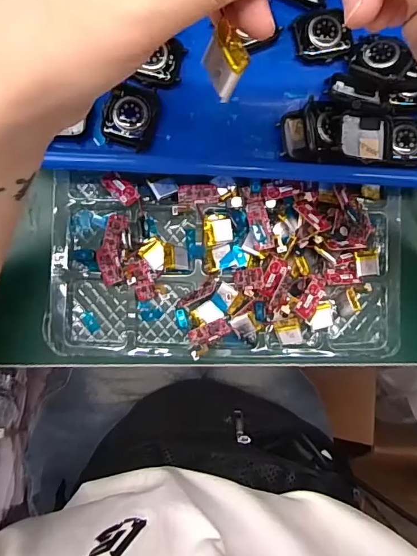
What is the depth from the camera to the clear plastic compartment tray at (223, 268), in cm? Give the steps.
Opposite edges: (50, 265), (398, 281)
Real span across the line of sight: about 26.0 cm
Span in pixels = sqrt((398 - 50)^2 + (281 - 265)^2) = 348 px
Focal length: about 440 px
Distance = focal length * real span / span in pixels = 440 * 26.0 / 348 = 32.9 cm
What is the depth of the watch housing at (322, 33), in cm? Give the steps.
Opposite edges: (292, 36), (352, 36)
Real span across the line of sight: about 4.4 cm
Span in pixels = 352 - 292 = 60 px
Distance = focal length * real span / span in pixels = 440 * 4.4 / 60 = 32.3 cm
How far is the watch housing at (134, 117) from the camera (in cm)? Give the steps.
Opposite edges: (138, 87), (122, 145)
Real span across the line of sight: about 4.3 cm
Span in pixels = sqrt((138 - 122)^2 + (145 - 87)^2) = 60 px
Distance = focal length * real span / span in pixels = 440 * 4.3 / 60 = 31.5 cm
